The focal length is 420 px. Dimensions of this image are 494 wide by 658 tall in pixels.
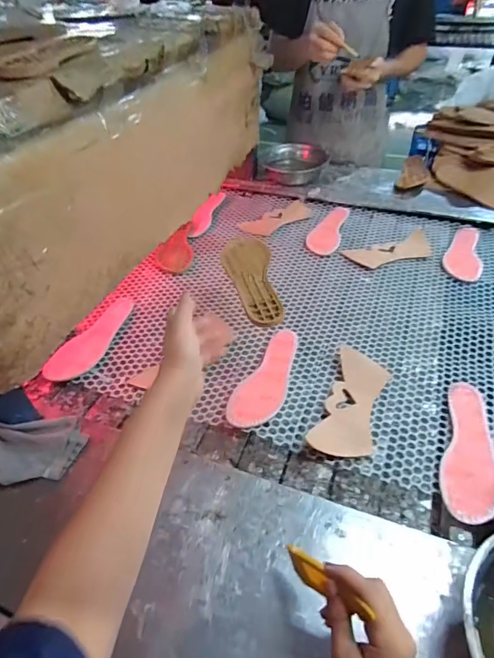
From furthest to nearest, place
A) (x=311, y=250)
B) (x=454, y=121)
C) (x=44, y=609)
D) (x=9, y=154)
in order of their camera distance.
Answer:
(x=454, y=121)
(x=311, y=250)
(x=9, y=154)
(x=44, y=609)

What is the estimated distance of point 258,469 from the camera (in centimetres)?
58.9

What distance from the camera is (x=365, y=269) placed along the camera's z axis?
3.066ft

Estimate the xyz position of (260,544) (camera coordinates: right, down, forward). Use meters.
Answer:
(0.016, 0.253, 0.488)

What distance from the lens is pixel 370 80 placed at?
1.08 metres

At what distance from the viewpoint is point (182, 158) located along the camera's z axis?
2.680 ft

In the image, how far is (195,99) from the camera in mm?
815

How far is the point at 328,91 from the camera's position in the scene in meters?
1.19

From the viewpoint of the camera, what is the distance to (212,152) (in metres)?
0.91

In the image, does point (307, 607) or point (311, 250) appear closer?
point (307, 607)

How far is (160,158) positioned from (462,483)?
2.308 ft

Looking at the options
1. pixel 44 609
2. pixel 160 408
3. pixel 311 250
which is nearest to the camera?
pixel 44 609

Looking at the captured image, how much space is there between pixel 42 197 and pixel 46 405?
0.34m

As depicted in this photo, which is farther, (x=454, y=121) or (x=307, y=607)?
(x=454, y=121)

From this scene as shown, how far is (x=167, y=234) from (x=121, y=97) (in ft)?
0.83

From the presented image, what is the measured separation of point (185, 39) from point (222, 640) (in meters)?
0.87

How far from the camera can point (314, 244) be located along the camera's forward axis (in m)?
1.01

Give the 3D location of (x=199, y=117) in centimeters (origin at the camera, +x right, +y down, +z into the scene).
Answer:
(-9.6, -42.5, 84.3)

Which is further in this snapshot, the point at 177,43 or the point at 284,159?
the point at 284,159

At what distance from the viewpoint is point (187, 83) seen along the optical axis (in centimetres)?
77.0

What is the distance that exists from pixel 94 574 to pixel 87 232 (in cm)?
44.9

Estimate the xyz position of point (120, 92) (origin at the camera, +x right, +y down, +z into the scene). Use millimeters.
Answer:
(-180, -335, 596)

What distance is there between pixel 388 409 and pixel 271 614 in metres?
0.34
